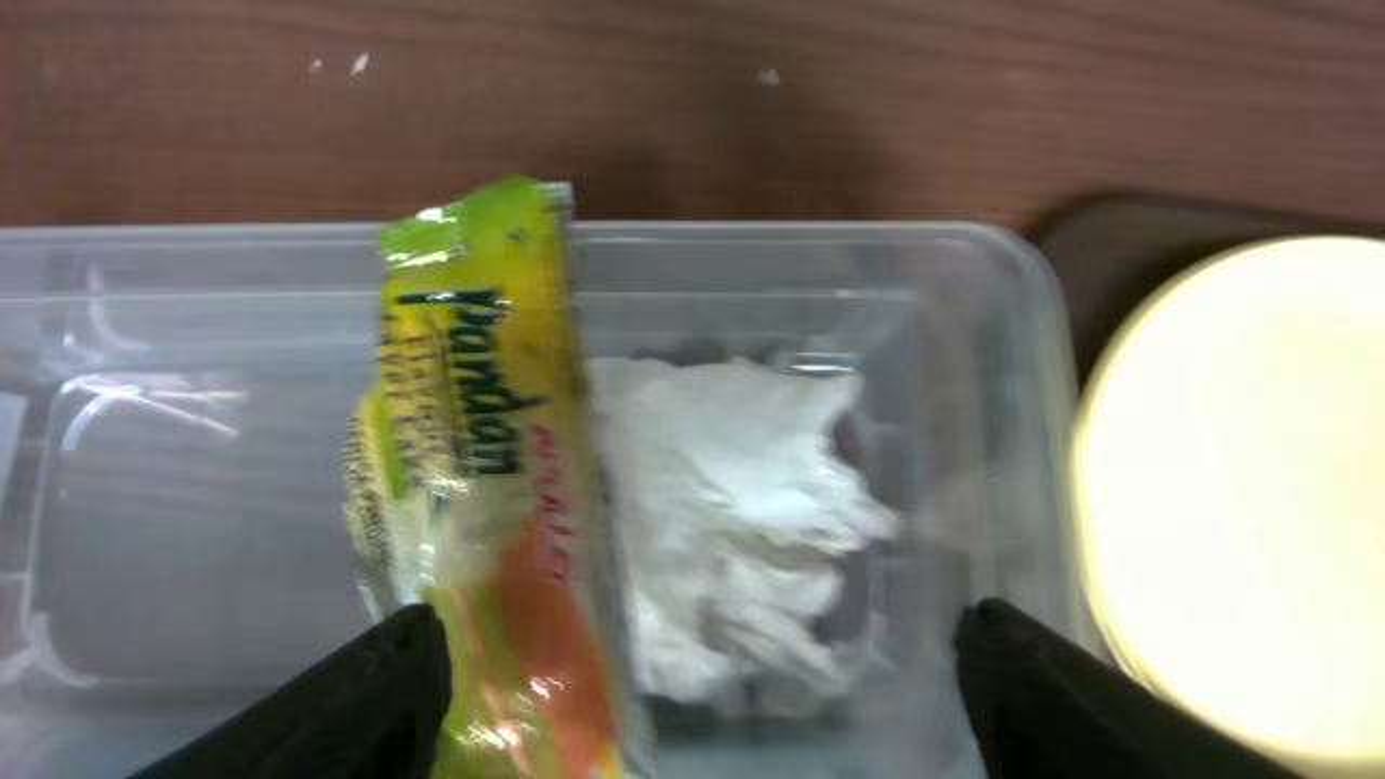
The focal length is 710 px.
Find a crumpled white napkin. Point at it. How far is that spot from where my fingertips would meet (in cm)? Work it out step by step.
Where the fingertips would meet: at (691, 640), depth ~ 9.5 cm
Crumpled white napkin: at (736, 531), depth ~ 21.5 cm
Ahead = object depth - fingertip depth = 21.5 - 9.5 = 12.0 cm
Right of the fingertips ~ 1.3 cm
Down from the fingertips ~ 0.9 cm
Distance = sqrt(ahead**2 + right**2 + down**2) = sqrt(12.0**2 + 1.3**2 + 0.9**2) = 12.1 cm
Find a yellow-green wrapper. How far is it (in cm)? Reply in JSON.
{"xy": [487, 477], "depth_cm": 13.4}
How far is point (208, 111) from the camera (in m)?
0.274
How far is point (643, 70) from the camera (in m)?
0.276
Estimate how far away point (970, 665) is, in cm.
9.4
